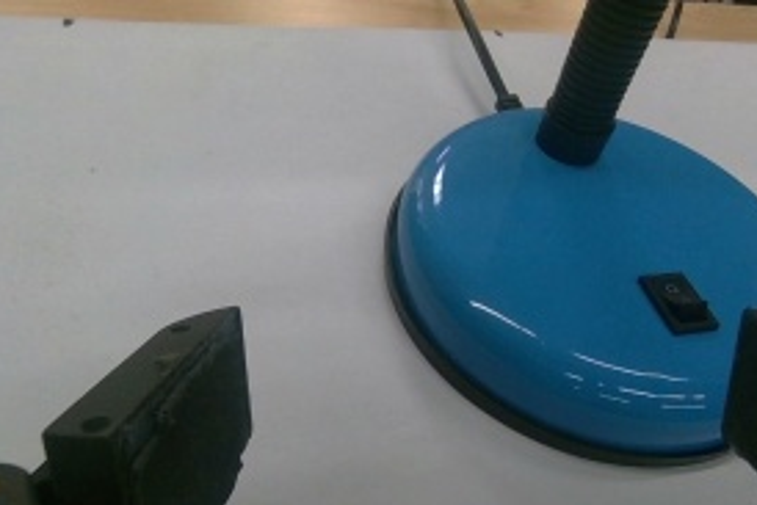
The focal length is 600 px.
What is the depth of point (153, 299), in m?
0.172
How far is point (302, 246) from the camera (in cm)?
19.5
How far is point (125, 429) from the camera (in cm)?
6.5
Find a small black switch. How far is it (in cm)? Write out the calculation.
Pixel: (683, 310)
Opposite edges: (659, 273), (698, 331)
Span in pixels = √((698 − 659)² + (331 − 273)²) = 70 px
Actual span ≈ 2.0 cm
Distance from the camera = focal length × actual span / span in pixels = 600 × 2.0 / 70 = 17.1 cm
